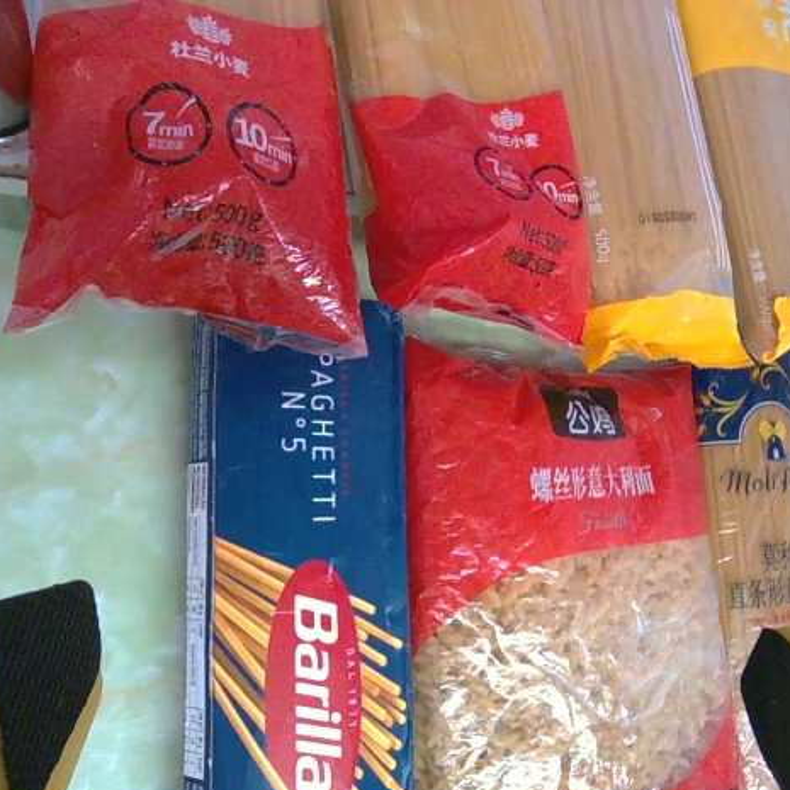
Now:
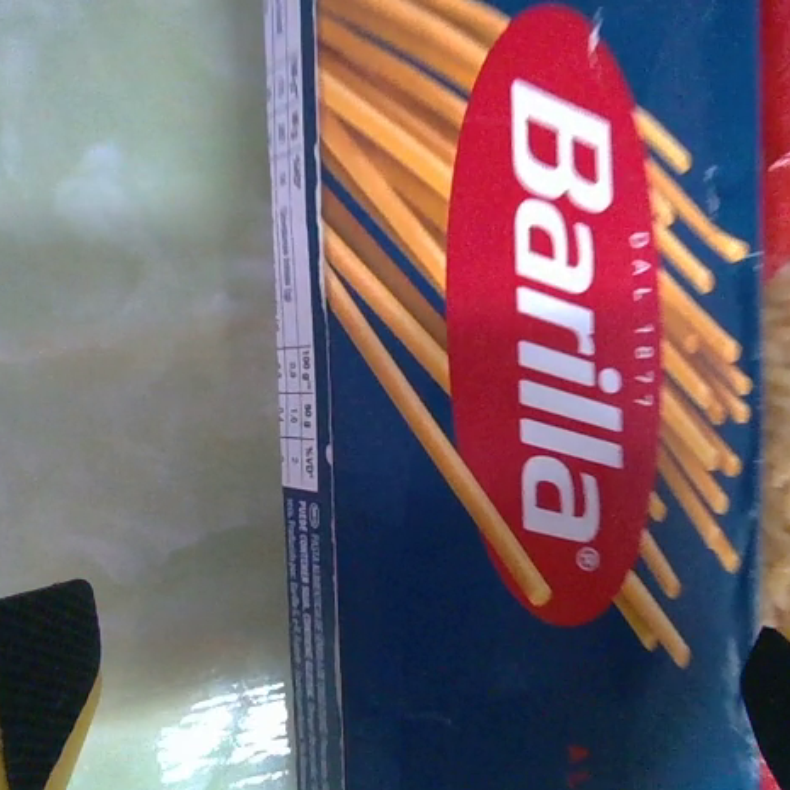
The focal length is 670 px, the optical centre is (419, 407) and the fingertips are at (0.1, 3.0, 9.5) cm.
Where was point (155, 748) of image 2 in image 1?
out of view
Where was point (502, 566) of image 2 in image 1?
out of view
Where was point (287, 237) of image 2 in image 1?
[194, 657]
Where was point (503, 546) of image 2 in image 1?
out of view
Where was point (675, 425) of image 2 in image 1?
[368, 732]
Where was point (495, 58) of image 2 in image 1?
[288, 586]
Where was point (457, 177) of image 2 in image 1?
[271, 638]
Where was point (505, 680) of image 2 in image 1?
out of view
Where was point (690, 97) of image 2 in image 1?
[374, 583]
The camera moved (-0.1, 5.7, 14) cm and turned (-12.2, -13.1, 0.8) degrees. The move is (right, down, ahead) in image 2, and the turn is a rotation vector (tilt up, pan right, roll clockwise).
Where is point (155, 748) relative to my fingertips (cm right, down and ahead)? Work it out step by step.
In image 1: out of view, so can't triangulate
Estimated depth ≈ 11.5 cm
Right of the camera = (x - centre x) * depth / focal length = (155 - 419) * 11.5 / 670 = -4.5 cm
Down from the camera = (y - centre y) * depth / focal length = (748 - 407) * 11.5 / 670 = 5.9 cm
From the fingertips = (right, down, depth) - fingertips = (-4.5, 5.9, 11.5) - (0.1, 3.0, 9.5) = (-4.6, 2.9, 2.0) cm
Is that point where the fingertips would close? no
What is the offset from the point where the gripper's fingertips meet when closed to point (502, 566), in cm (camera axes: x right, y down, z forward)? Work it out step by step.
In image 1: out of view, so can't triangulate
Estimated depth ≈ 9.0 cm
Right of the camera = (x - centre x) * depth / focal length = (502 - 419) * 9.0 / 670 = 1.1 cm
Down from the camera = (y - centre y) * depth / focal length = (566 - 407) * 9.0 / 670 = 2.1 cm
From the fingertips = (right, down, depth) - fingertips = (1.1, 2.1, 9.0) - (0.1, 3.0, 9.5) = (1.0, -0.9, -0.5) cm
Is that point where the fingertips would close? yes
